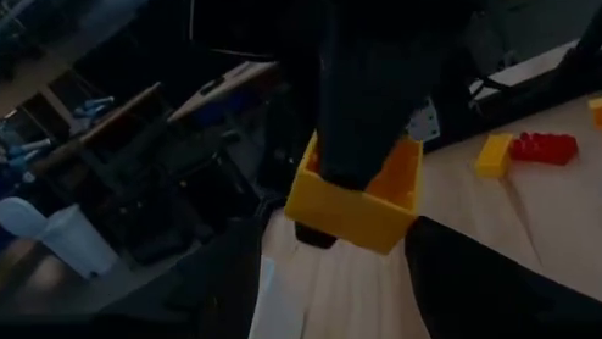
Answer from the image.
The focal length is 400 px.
[INFO] depth at the surface at (111, 5) (meters): 4.26
[INFO] depth at the surface at (55, 105) (meters): 4.15
[INFO] depth of the surface at (3, 133) (meters): 4.12
